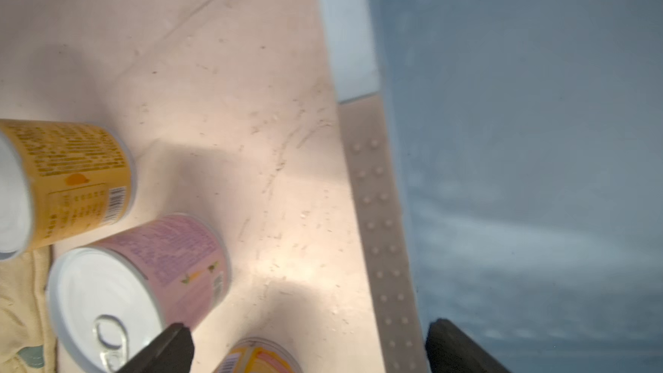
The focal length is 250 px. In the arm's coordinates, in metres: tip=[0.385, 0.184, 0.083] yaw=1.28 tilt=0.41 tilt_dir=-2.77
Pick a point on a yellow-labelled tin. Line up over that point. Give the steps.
Yellow-labelled tin: pixel (43, 181)
Spot straight below the gripper: (336, 261)
Error right in the picture ≈ -0.153 m
Error up in the picture ≈ 0.048 m
Picture right, in the arm's axes = (cos(yaw), sin(yaw)) = (cos(1.28), sin(1.28)) = (0.287, 0.958)
Picture up, in the arm's axes = (-sin(yaw), cos(yaw)) = (-0.958, 0.287)
Move = error right × picture right + error up × picture up = -0.153 × (0.287, 0.958) + 0.048 × (-0.958, 0.287) = (-0.090, -0.133) m
Goal = tip + move = (0.385, 0.184) + (-0.090, -0.133) = (0.295, 0.051) m
Distance to move = √((-0.090)² + (-0.133)²) = 0.161 m
Lined up before moving (within 0.02 m)? 0.161 ≥ 0.02, so no
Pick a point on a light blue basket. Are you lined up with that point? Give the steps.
Light blue basket: pixel (518, 65)
Spot straight below the gripper: (336, 261)
Error right in the picture ≈ 0.084 m
Error up in the picture ≈ 0.101 m
Picture right, in the arm's axes = (cos(yaw), sin(yaw)) = (cos(1.28), sin(1.28)) = (0.287, 0.958)
Picture up, in the arm's axes = (-sin(yaw), cos(yaw)) = (-0.958, 0.287)
Move = error right × picture right + error up × picture up = 0.084 × (0.287, 0.958) + 0.101 × (-0.958, 0.287) = (-0.073, 0.109) m
Goal = tip + move = (0.385, 0.184) + (-0.073, 0.109) = (0.312, 0.293) m
Distance to move = √((-0.073)² + 0.109²) = 0.131 m
Lined up (within 0.02 m)? 0.131 ≥ 0.02, so no
